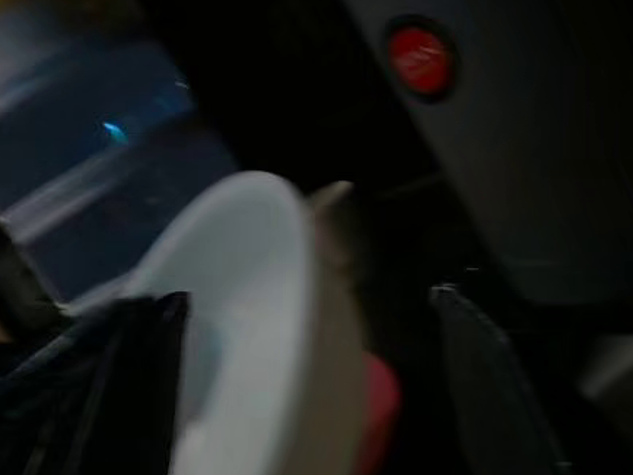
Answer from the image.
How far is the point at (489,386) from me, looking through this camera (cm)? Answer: 8.9 centimeters
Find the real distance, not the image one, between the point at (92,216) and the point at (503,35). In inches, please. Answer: 16.1 inches
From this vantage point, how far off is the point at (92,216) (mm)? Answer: 546 millimeters
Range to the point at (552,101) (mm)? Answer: 286 millimeters
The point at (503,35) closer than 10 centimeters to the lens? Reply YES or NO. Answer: NO
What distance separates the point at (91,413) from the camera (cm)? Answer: 7.2 centimeters
